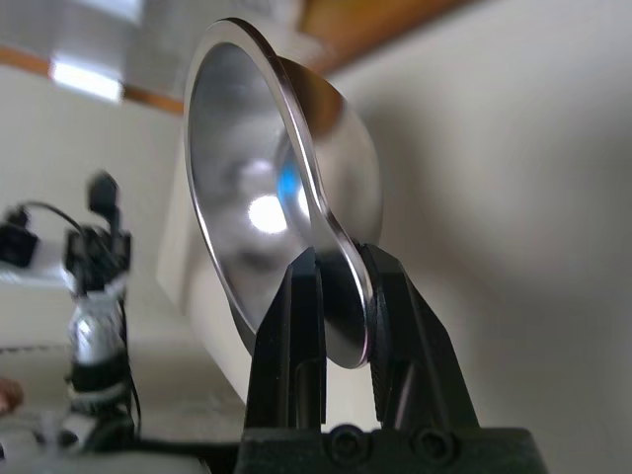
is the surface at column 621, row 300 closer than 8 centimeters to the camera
No.
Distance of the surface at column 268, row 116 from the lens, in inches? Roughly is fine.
Around 7 inches.
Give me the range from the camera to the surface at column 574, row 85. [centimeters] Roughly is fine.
Around 16 centimeters.
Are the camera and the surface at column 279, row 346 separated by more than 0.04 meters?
Yes.
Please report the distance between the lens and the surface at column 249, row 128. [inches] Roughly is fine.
Around 7 inches.
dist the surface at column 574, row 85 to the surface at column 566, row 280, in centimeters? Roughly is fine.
Around 8 centimeters.
